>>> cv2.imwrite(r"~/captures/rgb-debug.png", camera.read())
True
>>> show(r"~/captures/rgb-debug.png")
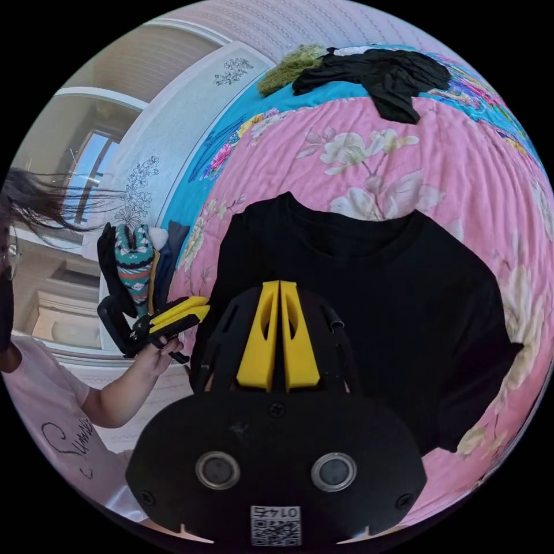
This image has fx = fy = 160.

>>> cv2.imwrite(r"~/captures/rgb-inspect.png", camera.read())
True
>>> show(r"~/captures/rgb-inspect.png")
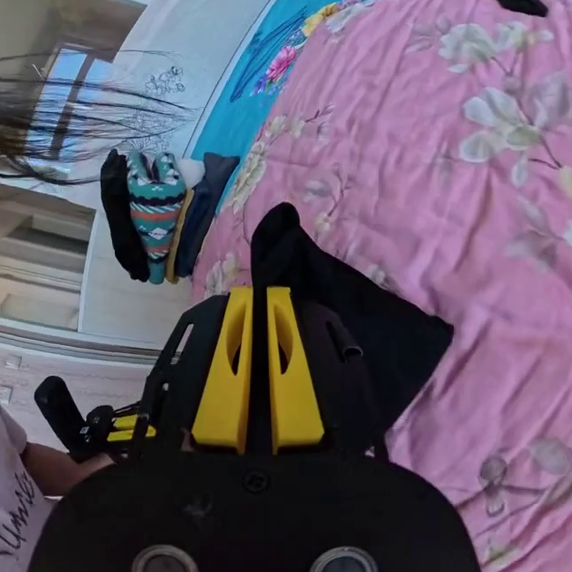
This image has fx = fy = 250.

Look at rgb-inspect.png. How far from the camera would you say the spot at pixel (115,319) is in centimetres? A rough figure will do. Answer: about 143 centimetres
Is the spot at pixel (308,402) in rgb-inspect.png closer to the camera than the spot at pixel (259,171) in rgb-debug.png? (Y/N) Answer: Y
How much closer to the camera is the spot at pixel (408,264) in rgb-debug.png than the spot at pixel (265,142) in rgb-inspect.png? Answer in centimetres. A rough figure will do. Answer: 38 centimetres
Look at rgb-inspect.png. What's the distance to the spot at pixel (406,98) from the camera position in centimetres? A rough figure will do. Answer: about 25 centimetres
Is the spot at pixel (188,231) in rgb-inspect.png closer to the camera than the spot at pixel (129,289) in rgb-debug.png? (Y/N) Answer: N
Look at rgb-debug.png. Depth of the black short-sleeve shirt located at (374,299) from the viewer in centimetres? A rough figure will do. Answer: about 17 centimetres
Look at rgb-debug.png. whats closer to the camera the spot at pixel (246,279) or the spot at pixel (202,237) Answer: the spot at pixel (246,279)
